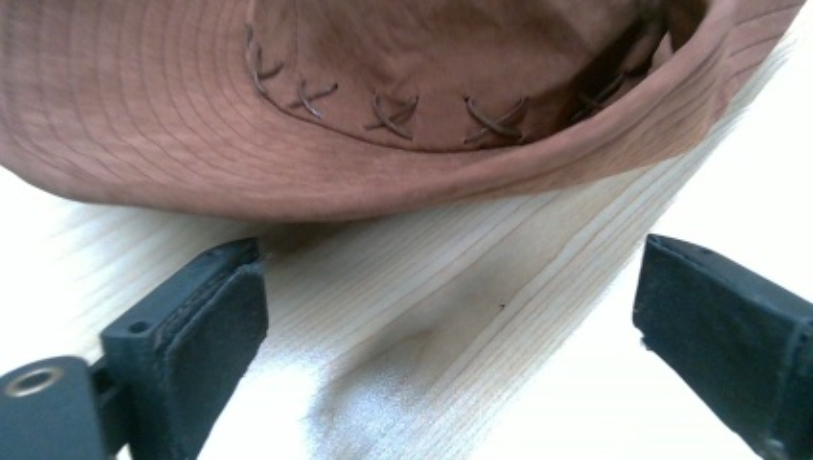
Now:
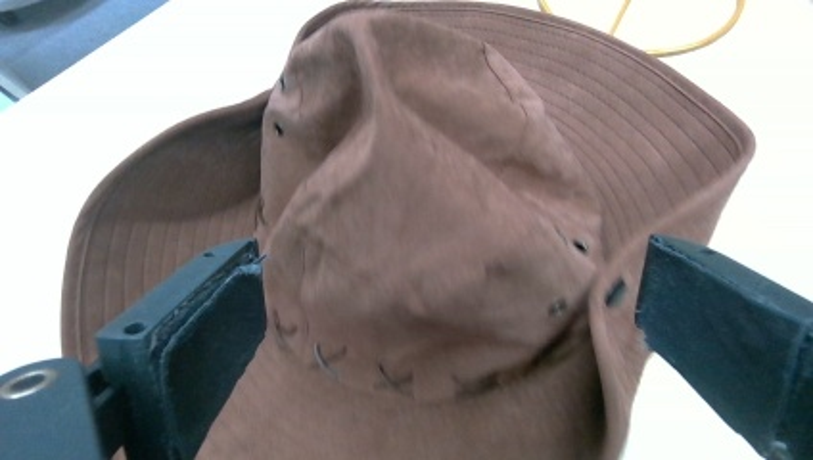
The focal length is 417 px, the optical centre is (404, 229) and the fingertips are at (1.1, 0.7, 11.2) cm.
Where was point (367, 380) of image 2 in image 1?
[358, 119]
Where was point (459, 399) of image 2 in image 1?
[463, 142]
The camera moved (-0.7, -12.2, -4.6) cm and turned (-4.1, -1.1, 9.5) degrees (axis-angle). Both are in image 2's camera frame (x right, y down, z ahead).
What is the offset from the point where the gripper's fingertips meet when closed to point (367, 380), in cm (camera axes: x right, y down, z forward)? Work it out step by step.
In image 1: (358, 119)
Lens distortion: small
With the camera's turn undone = (358, 119) rotated by (4.1, 1.1, -9.5) degrees = (345, 96)
Parallax in y = 96 - 380 = -284 px
Pixels from centre = 96 - 229 = -133 px
Depth = (focal length * move down - pixels from centre * move ahead) / parallax = (417 * (-12.2) - (-133) * (-4.6)) / (-284) = (-5087.4 - 611.8) / (-284) = -5699.2 / (-284) = 20.1 cm
Right of the camera = (x - centre x) * depth / focal length = (367 - 404) * 20.1 / 417 = -1.8 cm
Down from the camera = (y - centre y) * depth / focal length = (380 - 229) * 20.1 / 417 = 7.3 cm
From the fingertips = (right, down, depth) - fingertips = (-1.8, 7.3, 20.1) - (1.1, 0.7, 11.2) = (-2.9, 6.6, 8.9) cm
Between the fingers? no
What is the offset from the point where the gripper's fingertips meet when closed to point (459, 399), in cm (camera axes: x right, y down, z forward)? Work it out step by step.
In image 1: (463, 142)
Lens distortion: small
With the camera's turn undone = (463, 142) rotated by (4.1, 1.1, -9.5) degrees = (454, 101)
Parallax in y = 101 - 399 = -298 px
Pixels from centre = 101 - 229 = -128 px
Depth = (focal length * move down - pixels from centre * move ahead) / parallax = (417 * (-12.2) - (-128) * (-4.6)) / (-298) = (-5087.4 - 588.8) / (-298) = -5676.2 / (-298) = 19.0 cm
Right of the camera = (x - centre x) * depth / focal length = (459 - 404) * 19.0 / 417 = 2.5 cm
Down from the camera = (y - centre y) * depth / focal length = (399 - 229) * 19.0 / 417 = 7.7 cm
From the fingertips = (right, down, depth) - fingertips = (2.5, 7.7, 19.0) - (1.1, 0.7, 11.2) = (1.4, 7.0, 7.8) cm
Between the fingers? no
